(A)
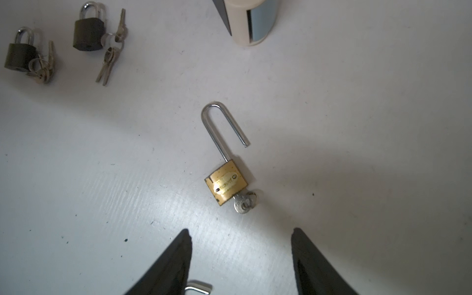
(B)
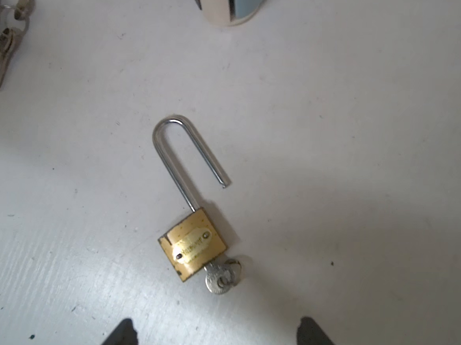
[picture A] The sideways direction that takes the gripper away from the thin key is right.
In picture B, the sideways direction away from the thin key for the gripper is right.
